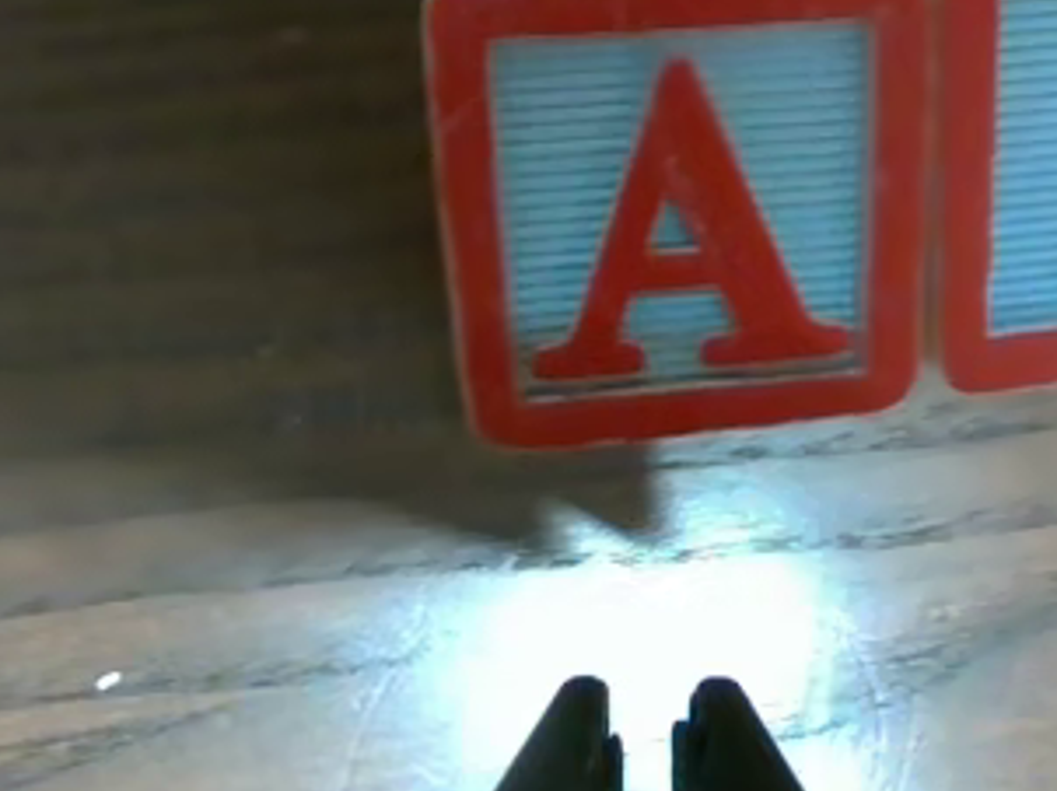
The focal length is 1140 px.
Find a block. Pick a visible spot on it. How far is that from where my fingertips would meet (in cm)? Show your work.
Where the fingertips would meet: at (626, 743), depth ≈ 9.5 cm
Block: at (673, 82), depth ≈ 6.7 cm
Forward = object depth - fingertip depth = 6.7 - 9.5 = -2.8 cm
Right of the fingertips ≈ 0.3 cm
Down from the fingertips ≈ -4.9 cm
Straight-line distance = √(forward² + right² + down²) = √((-2.8)² + 0.3² + (-4.9)²) = 5.7 cm
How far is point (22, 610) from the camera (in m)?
0.11
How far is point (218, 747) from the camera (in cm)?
11.5
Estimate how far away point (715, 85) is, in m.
0.07
